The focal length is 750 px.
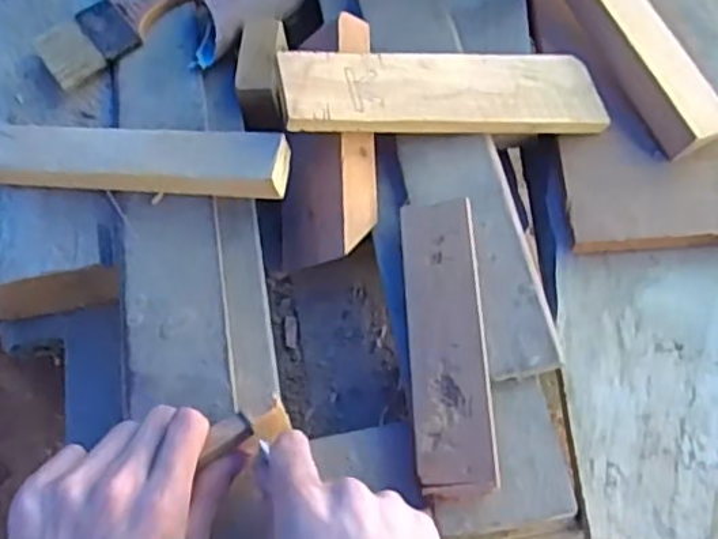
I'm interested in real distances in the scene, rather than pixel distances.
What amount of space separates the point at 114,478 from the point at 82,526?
0.083 ft

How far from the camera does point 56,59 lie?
573 mm

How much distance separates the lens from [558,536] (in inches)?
18.83

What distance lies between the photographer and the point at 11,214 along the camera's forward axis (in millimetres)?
537

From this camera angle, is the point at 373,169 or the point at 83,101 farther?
the point at 83,101

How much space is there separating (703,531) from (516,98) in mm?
303

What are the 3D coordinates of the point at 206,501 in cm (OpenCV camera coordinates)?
(-8.1, 12.3, 40.1)

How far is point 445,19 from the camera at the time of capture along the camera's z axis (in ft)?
1.938

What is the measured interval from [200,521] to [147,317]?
0.139m

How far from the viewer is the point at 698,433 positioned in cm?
47.9

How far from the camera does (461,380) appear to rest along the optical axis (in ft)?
1.443

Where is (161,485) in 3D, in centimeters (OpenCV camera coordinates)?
(-9.6, 10.5, 36.7)

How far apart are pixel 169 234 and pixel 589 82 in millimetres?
330

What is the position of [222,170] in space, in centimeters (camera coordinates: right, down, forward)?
(-9.0, -6.5, 49.7)

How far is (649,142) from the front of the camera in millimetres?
554

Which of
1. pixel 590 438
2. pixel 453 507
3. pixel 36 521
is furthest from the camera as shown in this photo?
pixel 590 438

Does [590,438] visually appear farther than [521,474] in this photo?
Yes

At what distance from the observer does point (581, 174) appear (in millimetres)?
548

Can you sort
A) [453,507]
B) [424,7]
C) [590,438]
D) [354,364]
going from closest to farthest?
[453,507] < [590,438] < [354,364] < [424,7]

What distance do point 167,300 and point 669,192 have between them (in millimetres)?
357

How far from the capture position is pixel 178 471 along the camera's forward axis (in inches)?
14.63

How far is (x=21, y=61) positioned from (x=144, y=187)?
0.188 m

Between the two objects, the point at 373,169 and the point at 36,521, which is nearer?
the point at 36,521
